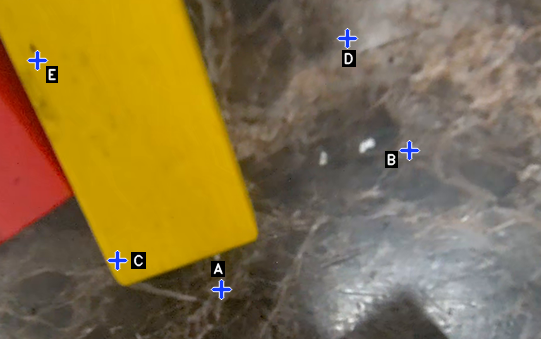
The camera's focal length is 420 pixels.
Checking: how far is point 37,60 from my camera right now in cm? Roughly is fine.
7 cm
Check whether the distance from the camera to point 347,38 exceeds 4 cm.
yes
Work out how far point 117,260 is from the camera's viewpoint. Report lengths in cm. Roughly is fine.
8 cm
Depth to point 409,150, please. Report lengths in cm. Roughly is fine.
9 cm
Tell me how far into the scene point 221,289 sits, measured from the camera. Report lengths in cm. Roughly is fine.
9 cm
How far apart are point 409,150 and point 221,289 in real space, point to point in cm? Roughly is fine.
5 cm
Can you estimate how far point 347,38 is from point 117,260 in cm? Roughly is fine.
6 cm
